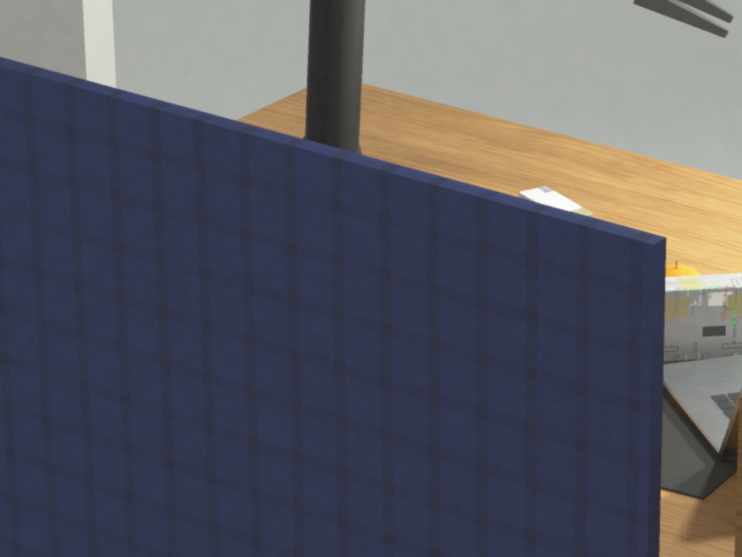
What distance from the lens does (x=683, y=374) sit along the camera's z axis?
3.828 metres

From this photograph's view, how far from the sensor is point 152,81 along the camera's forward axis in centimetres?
678.0

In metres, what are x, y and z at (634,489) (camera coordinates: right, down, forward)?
(0.236, 0.189, 3.063)

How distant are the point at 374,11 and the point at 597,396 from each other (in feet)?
13.606

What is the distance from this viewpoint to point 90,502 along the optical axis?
11.566 ft

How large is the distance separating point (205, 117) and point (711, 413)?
776 mm

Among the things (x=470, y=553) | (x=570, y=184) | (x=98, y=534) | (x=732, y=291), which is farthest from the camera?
(x=570, y=184)

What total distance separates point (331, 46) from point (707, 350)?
553 mm

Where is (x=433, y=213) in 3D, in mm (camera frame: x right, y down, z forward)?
(56, -59, 3103)

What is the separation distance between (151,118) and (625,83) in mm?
3526

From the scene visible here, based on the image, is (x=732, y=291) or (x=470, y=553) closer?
(x=470, y=553)

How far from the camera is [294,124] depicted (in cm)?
459.3

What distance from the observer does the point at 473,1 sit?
283.19 inches

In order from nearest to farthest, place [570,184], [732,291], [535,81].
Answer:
[732,291] < [570,184] < [535,81]

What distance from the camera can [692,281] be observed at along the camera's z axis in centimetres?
387.4

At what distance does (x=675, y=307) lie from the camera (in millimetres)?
3860

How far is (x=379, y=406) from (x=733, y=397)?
2.201ft

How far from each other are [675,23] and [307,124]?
3.161 metres

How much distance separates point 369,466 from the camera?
128.34 inches

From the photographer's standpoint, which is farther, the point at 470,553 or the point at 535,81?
the point at 535,81

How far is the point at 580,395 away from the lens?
3066mm

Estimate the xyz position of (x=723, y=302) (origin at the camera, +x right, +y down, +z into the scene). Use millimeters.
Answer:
(398, 28, 3864)

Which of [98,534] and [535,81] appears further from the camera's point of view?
[535,81]
